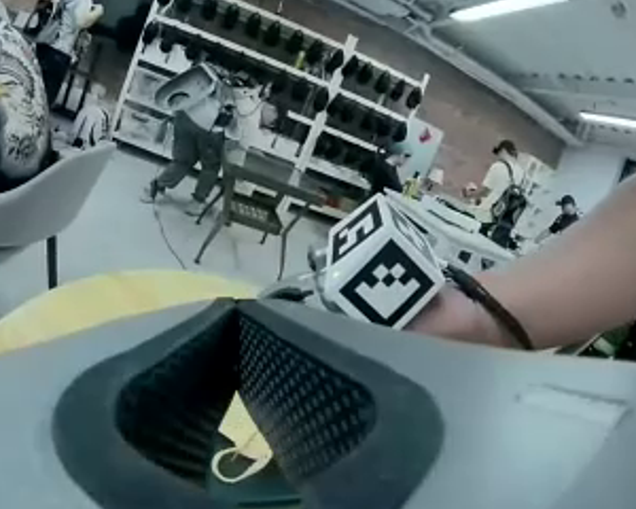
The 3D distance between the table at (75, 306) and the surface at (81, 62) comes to 3.70 m.
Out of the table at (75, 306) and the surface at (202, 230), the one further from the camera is the surface at (202, 230).
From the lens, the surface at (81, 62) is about 2.42 m away.
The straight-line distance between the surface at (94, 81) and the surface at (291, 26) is 2.33 m.
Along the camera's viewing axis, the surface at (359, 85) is 3.31 m out.
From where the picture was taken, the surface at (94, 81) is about 2.59 m away.
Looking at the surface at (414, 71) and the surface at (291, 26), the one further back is the surface at (414, 71).
